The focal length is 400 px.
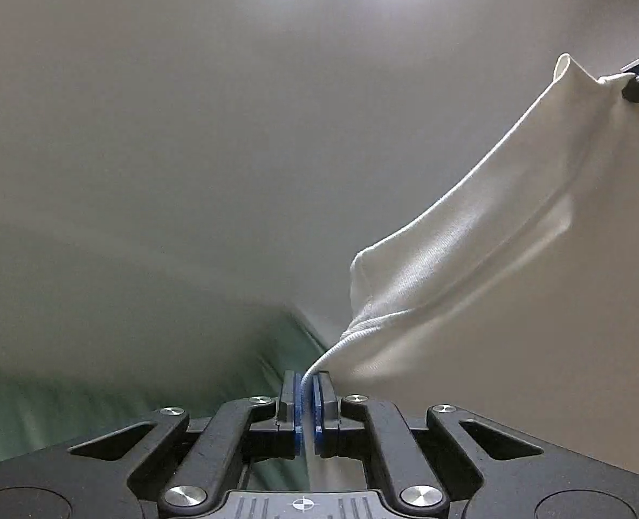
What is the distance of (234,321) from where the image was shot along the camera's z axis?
162.4 cm

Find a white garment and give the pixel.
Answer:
(547, 255)

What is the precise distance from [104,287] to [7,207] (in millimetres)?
429

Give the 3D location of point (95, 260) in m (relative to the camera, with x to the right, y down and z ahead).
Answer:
(-0.655, -0.008, 1.080)

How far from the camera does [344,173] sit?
1488 millimetres

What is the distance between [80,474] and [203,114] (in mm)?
1096

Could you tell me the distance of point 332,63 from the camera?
1160 millimetres

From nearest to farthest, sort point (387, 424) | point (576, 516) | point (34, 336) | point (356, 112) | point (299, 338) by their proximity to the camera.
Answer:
point (576, 516) → point (387, 424) → point (34, 336) → point (356, 112) → point (299, 338)

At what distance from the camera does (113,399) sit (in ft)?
4.836

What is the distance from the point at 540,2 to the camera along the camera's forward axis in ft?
5.087

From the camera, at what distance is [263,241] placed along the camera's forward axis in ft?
4.779

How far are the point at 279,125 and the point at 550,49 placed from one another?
1.727 meters

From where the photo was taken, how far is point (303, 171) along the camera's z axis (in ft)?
4.492

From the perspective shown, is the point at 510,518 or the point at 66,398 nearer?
the point at 510,518

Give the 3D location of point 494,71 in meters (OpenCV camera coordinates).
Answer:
(0.812, -0.882, 1.643)

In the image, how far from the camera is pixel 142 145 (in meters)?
0.977

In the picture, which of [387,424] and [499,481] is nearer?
[499,481]

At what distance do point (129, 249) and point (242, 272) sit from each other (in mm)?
460
